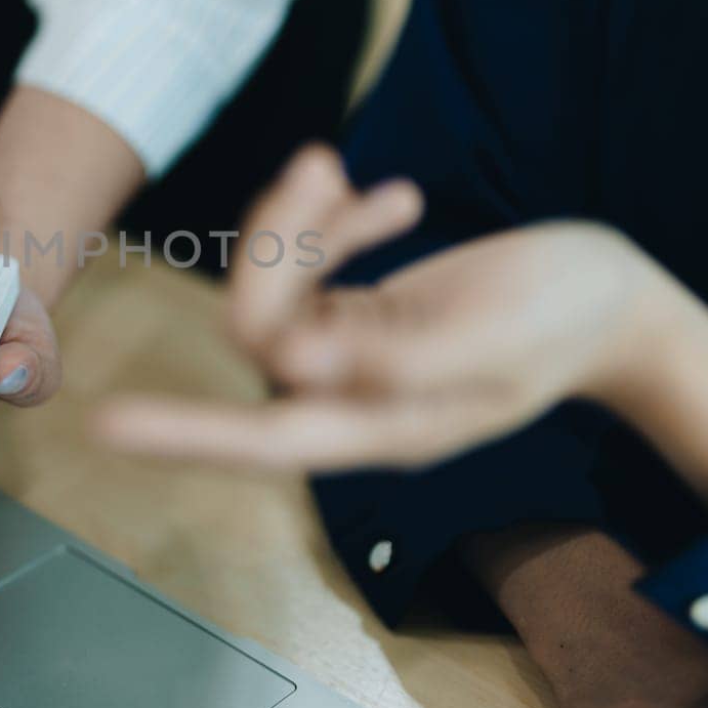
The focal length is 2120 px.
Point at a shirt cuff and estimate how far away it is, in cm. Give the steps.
Position in the image: (454, 509)
Endpoints: (346, 566), (609, 427)
Span in the image = √((609 − 346)² + (566 − 427)²) = 297 px
Real span ≈ 10.9 cm
Depth = focal length × real span / span in the image = 2120 × 10.9 / 297 = 77.8 cm
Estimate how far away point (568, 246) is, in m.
0.592
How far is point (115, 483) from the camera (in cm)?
83.4
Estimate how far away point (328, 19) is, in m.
1.089
